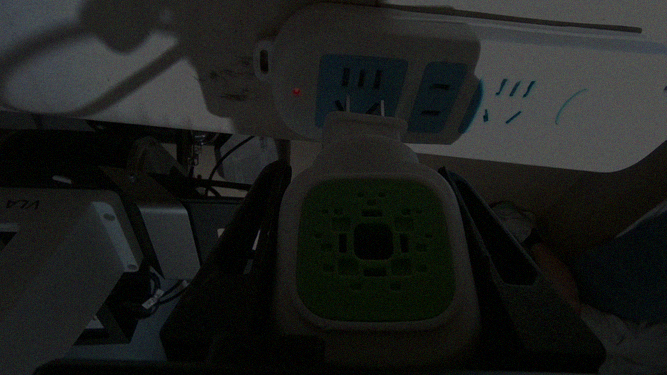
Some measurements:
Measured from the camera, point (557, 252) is 153.5 cm away.
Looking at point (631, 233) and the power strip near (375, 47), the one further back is point (631, 233).
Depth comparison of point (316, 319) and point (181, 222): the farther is point (181, 222).
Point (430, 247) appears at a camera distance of 8.4 cm.
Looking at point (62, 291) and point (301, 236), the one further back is point (62, 291).
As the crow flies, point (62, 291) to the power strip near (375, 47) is 38.0 cm.
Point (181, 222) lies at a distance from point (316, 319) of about 35.6 cm.
